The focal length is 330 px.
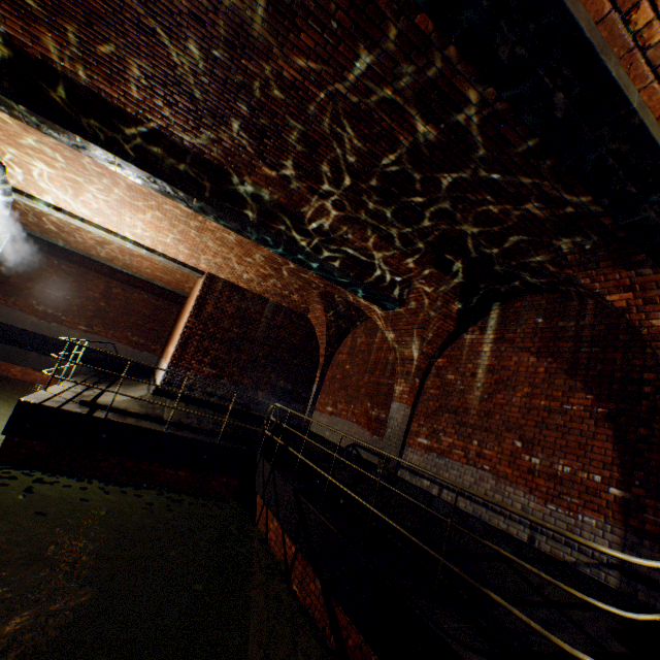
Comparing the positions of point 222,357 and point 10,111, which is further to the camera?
point 222,357

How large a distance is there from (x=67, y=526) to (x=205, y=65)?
28.0ft

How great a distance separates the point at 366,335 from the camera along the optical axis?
10586mm

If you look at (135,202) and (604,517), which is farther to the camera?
(135,202)

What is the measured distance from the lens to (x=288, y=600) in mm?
5336

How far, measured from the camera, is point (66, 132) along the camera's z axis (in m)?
4.91

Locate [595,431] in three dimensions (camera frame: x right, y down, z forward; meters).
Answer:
(3.72, 1.42, 4.62)

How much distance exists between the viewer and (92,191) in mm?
7875

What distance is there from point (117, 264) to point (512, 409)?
48.6 feet

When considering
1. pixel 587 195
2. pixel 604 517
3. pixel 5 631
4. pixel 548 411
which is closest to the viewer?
pixel 587 195

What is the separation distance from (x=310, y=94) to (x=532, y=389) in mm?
5446

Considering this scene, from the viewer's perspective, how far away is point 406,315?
7660 mm

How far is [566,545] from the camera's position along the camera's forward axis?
14.5ft

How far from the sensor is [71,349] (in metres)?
16.4

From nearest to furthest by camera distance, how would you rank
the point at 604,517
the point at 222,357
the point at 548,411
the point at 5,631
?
the point at 604,517
the point at 548,411
the point at 5,631
the point at 222,357

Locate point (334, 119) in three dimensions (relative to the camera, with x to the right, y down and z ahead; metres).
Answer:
(0.05, -2.41, 3.77)

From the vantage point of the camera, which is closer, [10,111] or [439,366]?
[10,111]

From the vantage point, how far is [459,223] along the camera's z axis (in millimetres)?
4863

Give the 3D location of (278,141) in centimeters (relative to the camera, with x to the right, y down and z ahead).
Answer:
(-68, -252, 441)

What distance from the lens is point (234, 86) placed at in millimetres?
3785

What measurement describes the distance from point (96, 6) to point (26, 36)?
1.30 m

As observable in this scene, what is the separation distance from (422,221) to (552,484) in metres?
4.35

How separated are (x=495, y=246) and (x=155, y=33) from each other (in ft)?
16.4
